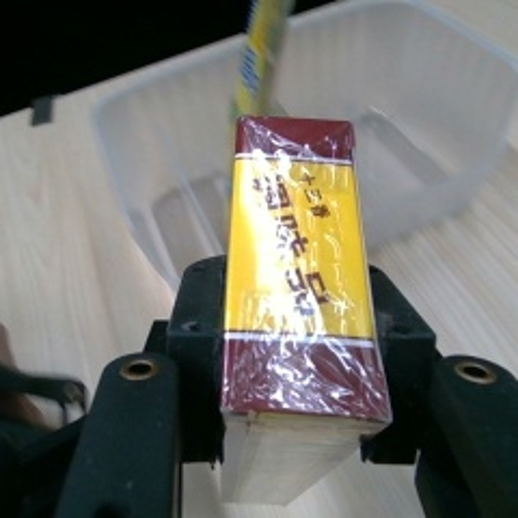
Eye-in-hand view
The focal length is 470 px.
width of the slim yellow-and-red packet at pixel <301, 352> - 2.4 cm.
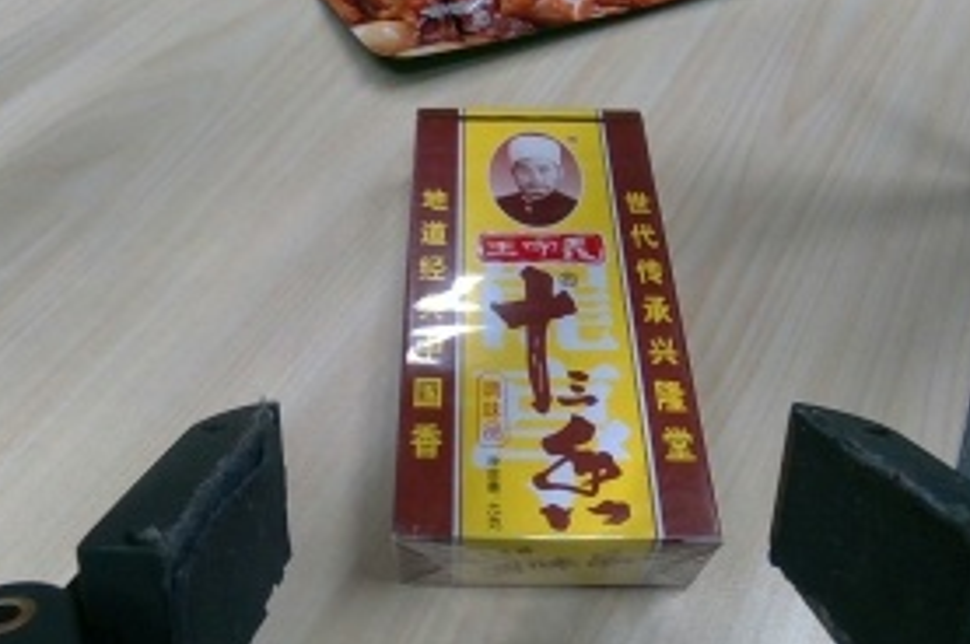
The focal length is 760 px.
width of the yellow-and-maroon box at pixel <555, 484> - 5.6 cm.
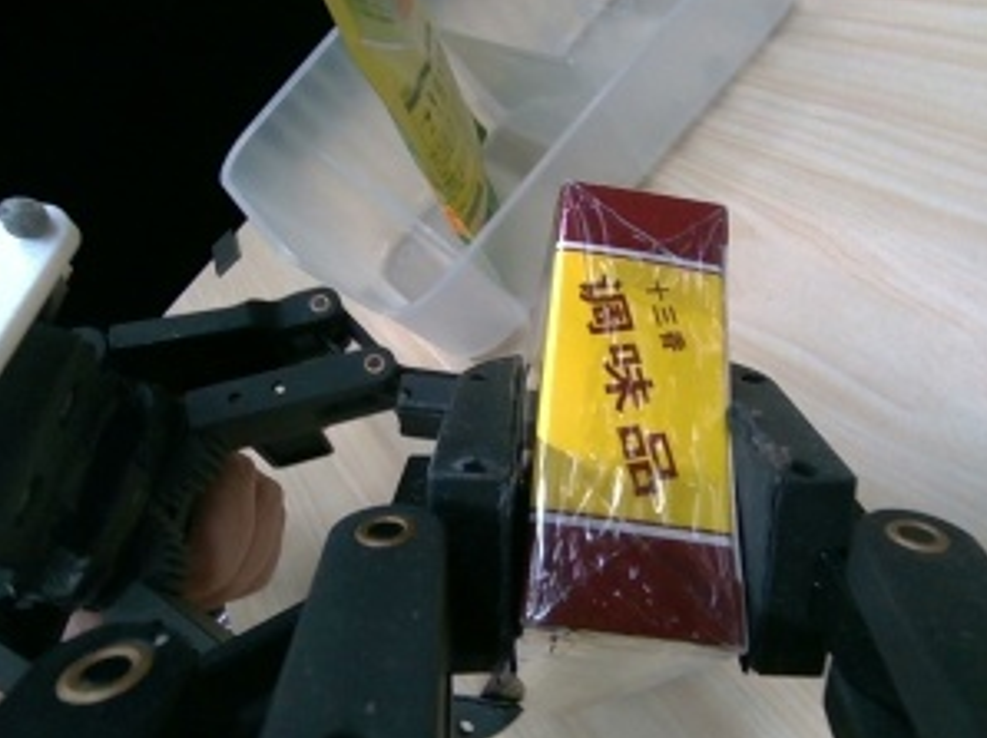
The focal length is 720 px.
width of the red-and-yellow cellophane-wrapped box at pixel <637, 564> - 2.2 cm.
